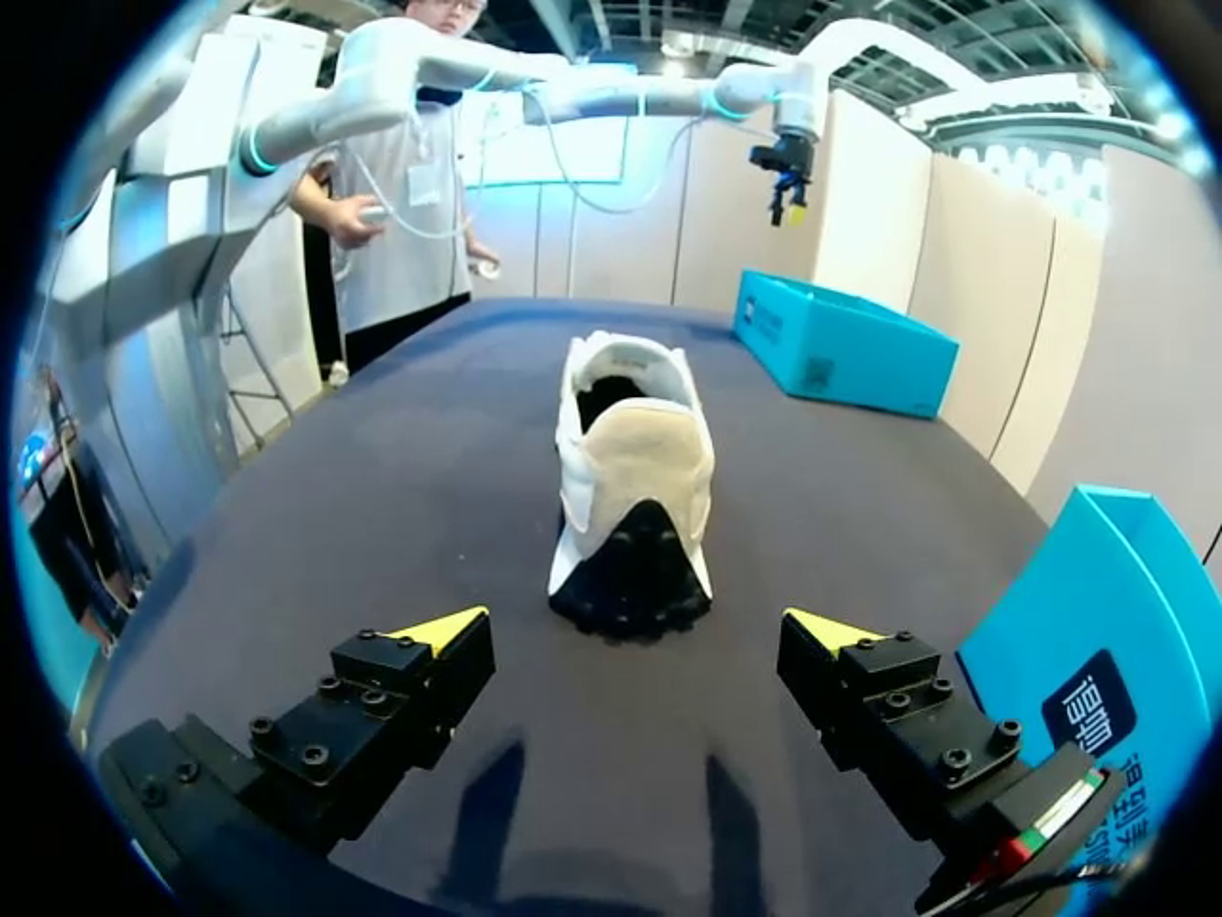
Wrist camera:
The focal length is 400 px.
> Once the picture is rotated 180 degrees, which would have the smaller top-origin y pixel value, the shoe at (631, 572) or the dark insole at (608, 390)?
The shoe.
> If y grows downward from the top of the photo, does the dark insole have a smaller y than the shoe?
Yes.
